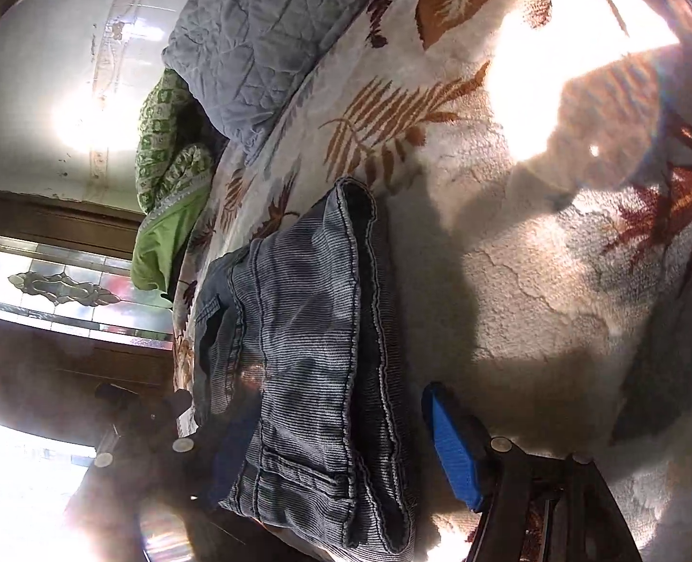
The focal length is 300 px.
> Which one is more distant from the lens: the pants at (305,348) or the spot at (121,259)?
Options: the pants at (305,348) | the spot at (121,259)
the spot at (121,259)
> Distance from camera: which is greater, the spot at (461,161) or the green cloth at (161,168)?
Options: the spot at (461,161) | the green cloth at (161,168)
the green cloth at (161,168)
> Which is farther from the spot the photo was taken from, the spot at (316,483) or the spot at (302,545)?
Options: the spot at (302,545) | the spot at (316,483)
the spot at (302,545)
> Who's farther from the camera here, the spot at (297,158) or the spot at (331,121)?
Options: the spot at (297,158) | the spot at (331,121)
the spot at (297,158)
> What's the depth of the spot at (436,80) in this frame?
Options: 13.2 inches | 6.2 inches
6.2 inches
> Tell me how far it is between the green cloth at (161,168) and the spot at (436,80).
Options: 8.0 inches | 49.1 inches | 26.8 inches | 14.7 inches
26.8 inches
